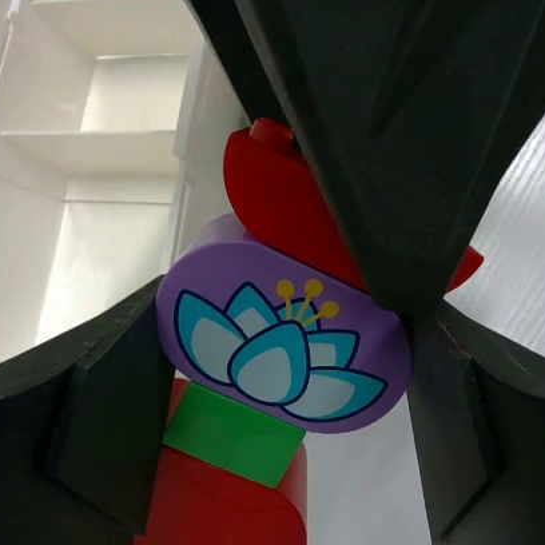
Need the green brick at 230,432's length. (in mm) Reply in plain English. Taking its longest dimension, the green brick at 230,432 measures about 31 millimetres.
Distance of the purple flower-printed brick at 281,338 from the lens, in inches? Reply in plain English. Measured from the camera, the purple flower-printed brick at 281,338 is 4.8 inches away.
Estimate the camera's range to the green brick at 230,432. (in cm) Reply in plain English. In this image, the depth of the green brick at 230,432 is roughly 12.9 centimetres.
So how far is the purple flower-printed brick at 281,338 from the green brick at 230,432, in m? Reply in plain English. The distance separating the purple flower-printed brick at 281,338 and the green brick at 230,432 is roughly 0.030 metres.
